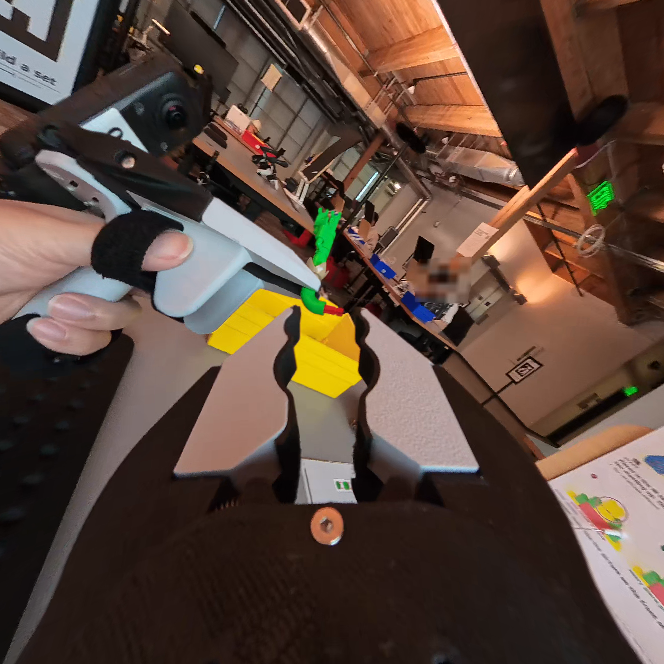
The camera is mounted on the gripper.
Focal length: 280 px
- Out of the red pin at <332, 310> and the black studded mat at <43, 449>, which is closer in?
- I'd say the red pin.
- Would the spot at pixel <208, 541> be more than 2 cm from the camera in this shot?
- yes
